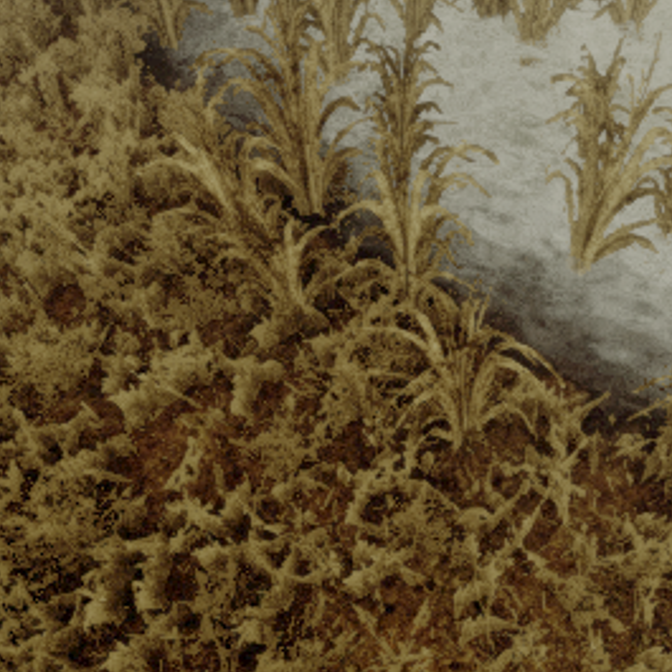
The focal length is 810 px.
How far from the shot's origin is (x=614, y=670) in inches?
175

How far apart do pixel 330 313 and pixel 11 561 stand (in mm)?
2375

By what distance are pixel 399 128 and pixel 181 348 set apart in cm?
227

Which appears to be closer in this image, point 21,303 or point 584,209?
point 584,209

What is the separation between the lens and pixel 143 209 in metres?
6.33

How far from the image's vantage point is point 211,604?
4587mm

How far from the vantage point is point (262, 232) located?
514 cm

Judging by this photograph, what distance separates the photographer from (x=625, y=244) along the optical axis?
5.27m

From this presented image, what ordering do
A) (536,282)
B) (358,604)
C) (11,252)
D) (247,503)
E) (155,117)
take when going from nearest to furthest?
(358,604) → (247,503) → (536,282) → (11,252) → (155,117)

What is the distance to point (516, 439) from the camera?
5108mm

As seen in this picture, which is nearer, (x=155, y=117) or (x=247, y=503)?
(x=247, y=503)

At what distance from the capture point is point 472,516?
452 centimetres

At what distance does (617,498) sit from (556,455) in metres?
0.56

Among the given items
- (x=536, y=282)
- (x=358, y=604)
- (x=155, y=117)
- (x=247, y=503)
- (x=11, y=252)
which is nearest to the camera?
(x=358, y=604)

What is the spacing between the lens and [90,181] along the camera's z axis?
5.90 m

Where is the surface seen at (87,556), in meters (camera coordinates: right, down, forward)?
(-1.40, 1.25, 5.03)

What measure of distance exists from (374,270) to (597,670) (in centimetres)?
286

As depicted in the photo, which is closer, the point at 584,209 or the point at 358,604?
the point at 358,604

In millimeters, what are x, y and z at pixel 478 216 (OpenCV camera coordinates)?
(1107, -928, 6070)

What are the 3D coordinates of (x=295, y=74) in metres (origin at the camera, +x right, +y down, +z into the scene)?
(-0.24, -1.66, 5.06)

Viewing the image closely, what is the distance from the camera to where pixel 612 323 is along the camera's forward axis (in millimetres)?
5476

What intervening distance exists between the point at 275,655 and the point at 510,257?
3.05 metres

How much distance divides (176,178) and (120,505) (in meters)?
2.55
